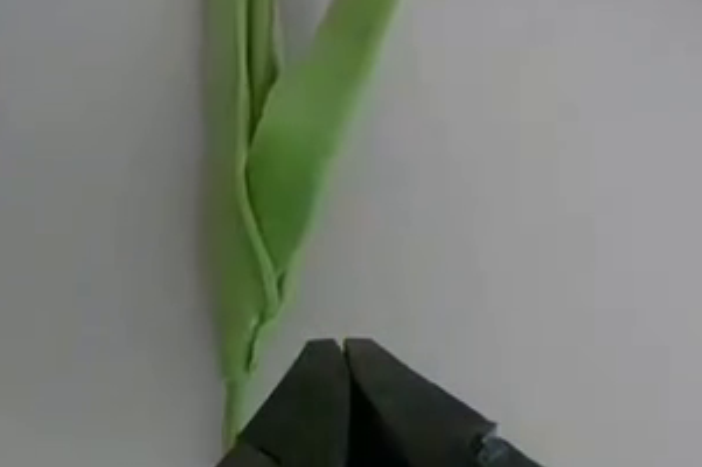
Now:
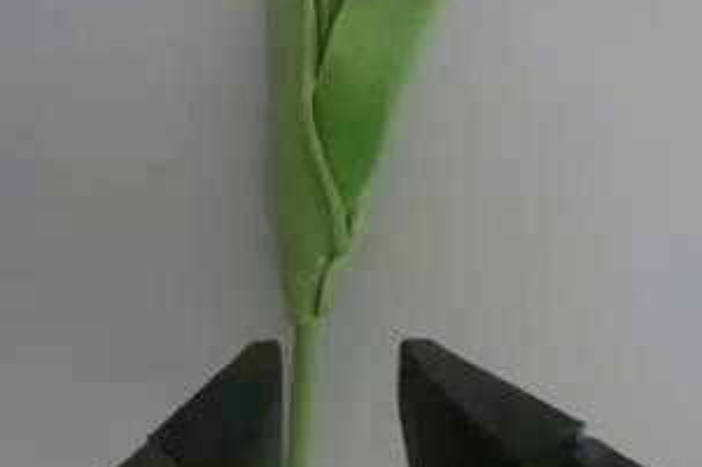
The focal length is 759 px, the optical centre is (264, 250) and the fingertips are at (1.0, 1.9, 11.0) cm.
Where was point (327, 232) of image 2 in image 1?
[259, 298]
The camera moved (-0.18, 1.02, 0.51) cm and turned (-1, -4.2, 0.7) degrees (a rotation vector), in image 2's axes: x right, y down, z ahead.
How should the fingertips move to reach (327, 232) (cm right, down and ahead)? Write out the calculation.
Match in image 1: (259, 298)
Lens distortion: small
Corrected for the turn = (259, 298) rotated by (1, 4.2, -0.7) degrees = (315, 285)
Disparity in y = 285 − 232 = 53 px
Pixels from centre = 285 − 250 = 35 px
Depth = (focal length × move down − pixels from centre × move ahead) / disparity = (759 × 1.02 − 35 × 0.51) / 53 = (774.18 − 17.85) / 53 = 756.33 / 53 = 14.3 cm
Right of the camera = (x − centre x) × depth / focal length = (327 − 264) × 14.3 / 759 = 1.2 cm
Down from the camera = (y − centre y) × depth / focal length = (232 − 250) × 14.3 / 759 = -0.3 cm
From the fingertips = (right, down, depth) − fingertips = (1.2, -0.3, 14.3) − (1.0, 1.9, 11.0) = (0.2, -2.2, 3.3) cm
Between the fingers? no
